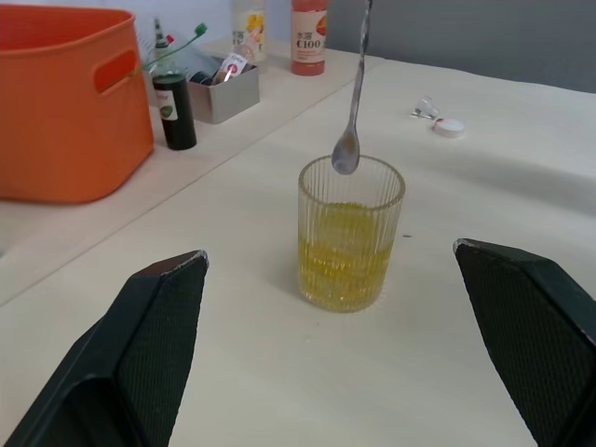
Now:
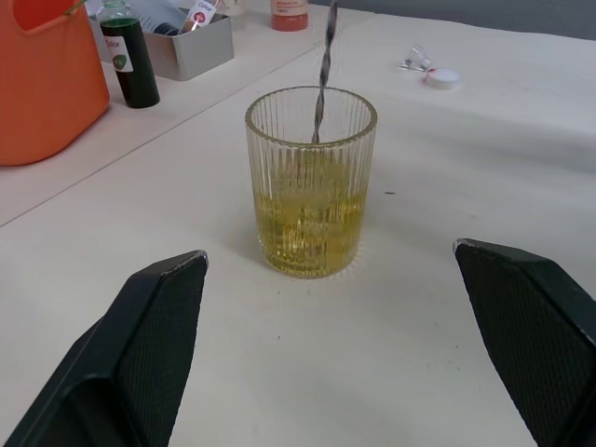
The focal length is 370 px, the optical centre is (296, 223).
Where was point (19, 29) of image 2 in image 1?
[95, 92]
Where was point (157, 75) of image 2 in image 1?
[195, 121]
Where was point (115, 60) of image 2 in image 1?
[162, 110]
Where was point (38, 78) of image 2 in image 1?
[104, 130]
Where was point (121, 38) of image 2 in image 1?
[170, 92]
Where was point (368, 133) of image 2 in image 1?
[396, 202]
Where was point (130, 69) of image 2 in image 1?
[175, 118]
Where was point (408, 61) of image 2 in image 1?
[418, 110]
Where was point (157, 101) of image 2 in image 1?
[195, 143]
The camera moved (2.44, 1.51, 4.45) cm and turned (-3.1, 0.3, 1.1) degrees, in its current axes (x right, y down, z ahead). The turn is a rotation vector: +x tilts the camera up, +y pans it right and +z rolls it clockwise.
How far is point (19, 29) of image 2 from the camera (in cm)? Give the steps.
In image 1: (95, 92)
Lens distortion: small
Corrected for the turn = (95, 92) rotated by (3.1, -0.3, -1.1) degrees = (86, 73)
Shift in x = 86 - 19 = 67 px
Pixels from centre = 86 - 296 = -210 px
Depth = (focal length * move right - pixels from centre * move ahead) / shift = (370 * 2.44 - (-210) * 4.45) / 67 = (902.8 - (-934.5)) / 67 = 1837.3 / 67 = 27.4 cm
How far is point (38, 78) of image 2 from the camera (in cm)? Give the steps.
In image 1: (104, 130)
Lens distortion: small
Corrected for the turn = (104, 130) rotated by (3.1, -0.3, -1.1) degrees = (97, 112)
Shift in x = 97 - 38 = 59 px
Pixels from centre = 97 - 296 = -199 px
Depth = (focal length * move right - pixels from centre * move ahead) / shift = (370 * 2.44 - (-199) * 4.45) / 59 = (902.8 - (-885.55)) / 59 = 1788.35 / 59 = 30.3 cm
